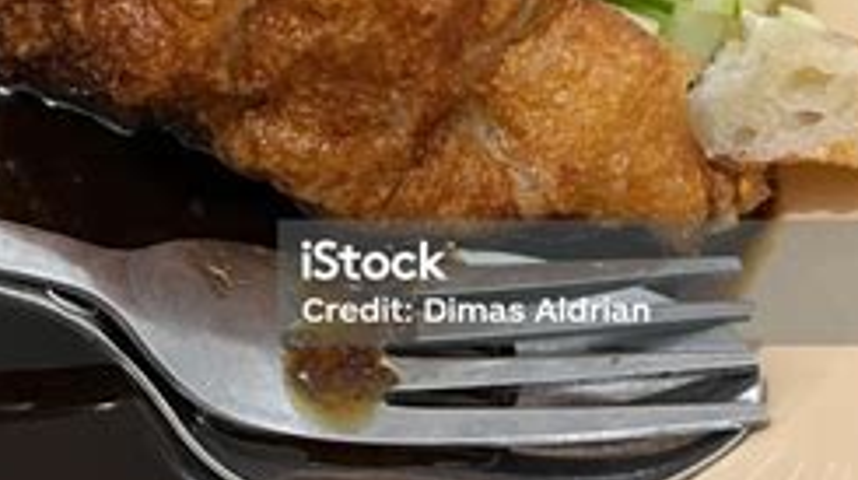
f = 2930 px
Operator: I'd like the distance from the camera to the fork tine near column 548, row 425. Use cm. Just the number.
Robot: 31
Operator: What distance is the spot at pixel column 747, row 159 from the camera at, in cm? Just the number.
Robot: 33
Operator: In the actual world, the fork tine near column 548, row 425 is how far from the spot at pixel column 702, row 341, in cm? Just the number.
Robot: 2
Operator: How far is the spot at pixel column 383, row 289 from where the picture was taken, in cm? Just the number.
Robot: 33
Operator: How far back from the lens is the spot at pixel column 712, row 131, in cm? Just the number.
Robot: 33
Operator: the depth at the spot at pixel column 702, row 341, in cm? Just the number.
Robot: 31
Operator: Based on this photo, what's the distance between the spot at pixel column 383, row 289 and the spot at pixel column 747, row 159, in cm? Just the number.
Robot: 4
